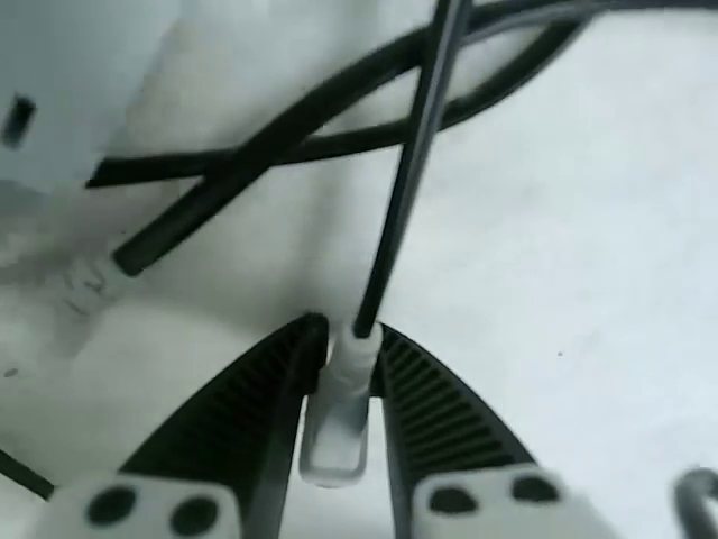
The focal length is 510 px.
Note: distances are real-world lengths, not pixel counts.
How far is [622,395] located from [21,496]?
199 millimetres

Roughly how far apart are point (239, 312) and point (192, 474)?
0.042 meters

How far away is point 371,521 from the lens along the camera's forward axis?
8.54 inches

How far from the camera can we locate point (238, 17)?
0.072 m

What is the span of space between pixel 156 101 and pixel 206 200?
0.017 metres

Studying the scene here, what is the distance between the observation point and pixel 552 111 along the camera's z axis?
8.4 cm

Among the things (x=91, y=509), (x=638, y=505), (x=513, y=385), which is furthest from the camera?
(x=638, y=505)

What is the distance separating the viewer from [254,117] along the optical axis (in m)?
0.083

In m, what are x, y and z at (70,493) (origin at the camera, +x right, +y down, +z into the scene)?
(-0.040, 0.033, 0.073)

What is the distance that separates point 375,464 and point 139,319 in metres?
0.100

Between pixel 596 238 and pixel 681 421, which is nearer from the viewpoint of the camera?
pixel 596 238

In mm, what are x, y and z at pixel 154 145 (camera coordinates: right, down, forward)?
(-34, -20, 86)

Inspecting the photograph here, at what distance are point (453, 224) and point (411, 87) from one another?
0.030 meters

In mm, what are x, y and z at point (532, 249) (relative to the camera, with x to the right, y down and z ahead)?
(37, -3, 106)

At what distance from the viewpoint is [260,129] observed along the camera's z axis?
0.083 m

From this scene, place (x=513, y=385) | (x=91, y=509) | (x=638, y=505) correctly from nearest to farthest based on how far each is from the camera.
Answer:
(x=91, y=509)
(x=513, y=385)
(x=638, y=505)

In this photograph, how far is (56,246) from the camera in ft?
0.333

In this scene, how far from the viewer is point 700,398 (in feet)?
0.493

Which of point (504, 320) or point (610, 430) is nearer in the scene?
point (504, 320)

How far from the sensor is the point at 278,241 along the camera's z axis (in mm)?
102

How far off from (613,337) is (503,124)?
72 mm

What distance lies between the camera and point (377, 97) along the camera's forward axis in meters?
0.081

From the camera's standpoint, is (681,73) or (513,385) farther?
(513,385)
